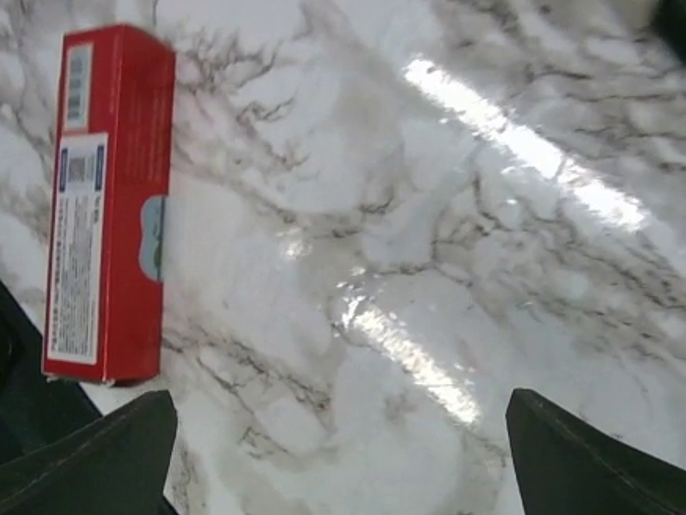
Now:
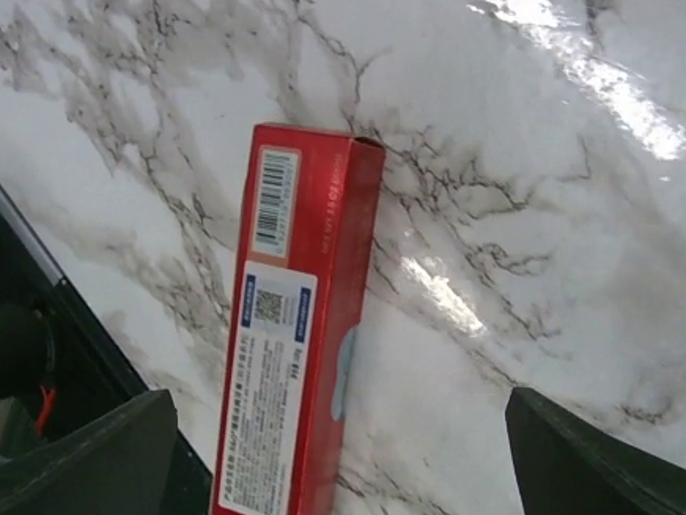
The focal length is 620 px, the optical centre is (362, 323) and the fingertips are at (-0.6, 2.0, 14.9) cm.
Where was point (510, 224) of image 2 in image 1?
[263, 84]
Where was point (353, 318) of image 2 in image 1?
[157, 188]
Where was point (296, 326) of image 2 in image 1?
[95, 178]
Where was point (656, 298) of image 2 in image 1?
[369, 110]
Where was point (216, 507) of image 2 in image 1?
[46, 361]
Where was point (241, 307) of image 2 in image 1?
[59, 177]
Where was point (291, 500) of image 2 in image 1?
[99, 333]
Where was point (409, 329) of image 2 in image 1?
[203, 190]
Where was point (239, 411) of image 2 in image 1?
[60, 266]
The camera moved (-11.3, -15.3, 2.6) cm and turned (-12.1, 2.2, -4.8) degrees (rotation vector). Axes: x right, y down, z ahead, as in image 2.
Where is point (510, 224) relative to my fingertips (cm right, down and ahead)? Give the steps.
Same point in image 1: (263, 84)
Lens distortion: small
With the camera's turn undone = (263, 84) rotated by (12.1, -2.2, 4.8) degrees = (254, -95)
Parallax in y = -95 − 224 = -319 px
Pixels from centre = -95 − 323 = -418 px
Depth = (focal length × move down − pixels from centre × move ahead) ÷ parallax = (620 × (-15.3) − (-418) × 2.6) ÷ (-319) = (-9486 − (-1086.8)) ÷ (-319) = -8399.2 ÷ (-319) = 26.3 cm
Right of the camera = (x − centre x) × depth ÷ focal length = (510 − 362) × 26.3 ÷ 620 = 6.3 cm
Down from the camera = (y − centre y) × depth ÷ focal length = (224 − 323) × 26.3 ÷ 620 = -4.2 cm
From the fingertips = (right, down, depth) − fingertips = (6.3, -4.2, 26.3) − (-0.6, 2.0, 14.9) = (6.9, -6.2, 11.4) cm
Between the fingers? no
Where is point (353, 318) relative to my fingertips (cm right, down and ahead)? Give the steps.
Same point in image 1: (157, 188)
Lens distortion: small
With the camera's turn undone = (157, 188) rotated by (12.1, -2.2, 4.8) degrees = (132, 19)
Parallax in y = 19 − 318 = -299 px
Pixels from centre = 19 − 323 = -304 px
Depth = (focal length × move down − pixels from centre × move ahead) ÷ parallax = (620 × (-15.3) − (-304) × 2.6) ÷ (-299) = (-9486 − (-790.4)) ÷ (-299) = -8695.6 ÷ (-299) = 29.1 cm
Right of the camera = (x − centre x) × depth ÷ focal length = (353 − 362) × 29.1 ÷ 620 = -0.4 cm
Down from the camera = (y − centre y) × depth ÷ focal length = (318 − 323) × 29.1 ÷ 620 = -0.2 cm
From the fingertips = (right, down, depth) − fingertips = (-0.4, -0.2, 29.1) − (-0.6, 2.0, 14.9) = (0.2, -2.2, 14.2) cm
Between the fingers? no
